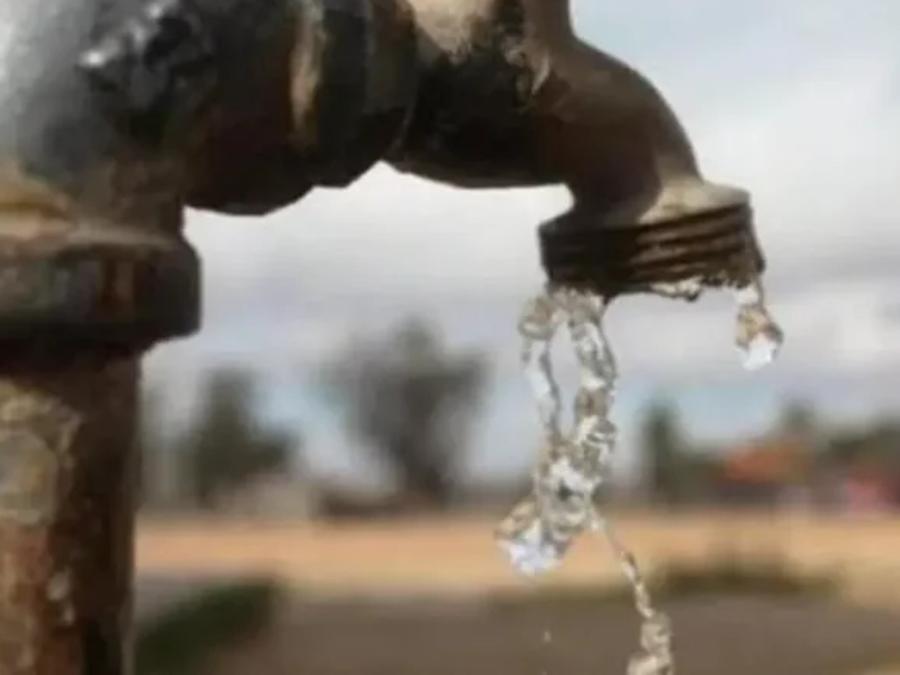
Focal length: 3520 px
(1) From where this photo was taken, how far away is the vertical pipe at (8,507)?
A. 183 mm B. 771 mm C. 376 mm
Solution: C. 376 mm
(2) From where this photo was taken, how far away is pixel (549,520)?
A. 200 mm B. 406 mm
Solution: B. 406 mm
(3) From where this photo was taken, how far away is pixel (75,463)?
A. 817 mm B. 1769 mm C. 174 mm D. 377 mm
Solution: D. 377 mm
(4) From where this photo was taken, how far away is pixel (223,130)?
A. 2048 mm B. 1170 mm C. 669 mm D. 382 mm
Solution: D. 382 mm
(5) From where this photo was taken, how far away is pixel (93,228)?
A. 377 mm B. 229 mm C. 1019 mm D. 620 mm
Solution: A. 377 mm
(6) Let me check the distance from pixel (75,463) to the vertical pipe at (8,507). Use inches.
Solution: 0.3 in
